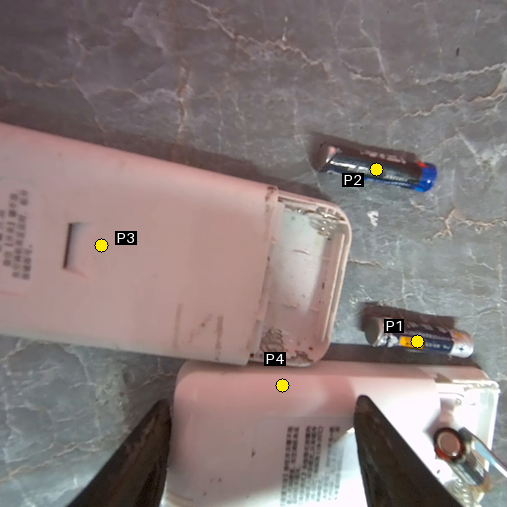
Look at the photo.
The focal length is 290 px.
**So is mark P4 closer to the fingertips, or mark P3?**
Mark P4

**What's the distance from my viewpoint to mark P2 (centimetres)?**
9.7 cm

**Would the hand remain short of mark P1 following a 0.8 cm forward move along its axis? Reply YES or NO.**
YES

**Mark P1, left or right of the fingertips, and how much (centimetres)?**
Right: 5.9 cm

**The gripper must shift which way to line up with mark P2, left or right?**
Right

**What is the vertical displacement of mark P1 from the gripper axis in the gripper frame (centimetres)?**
Up: 1.2 cm

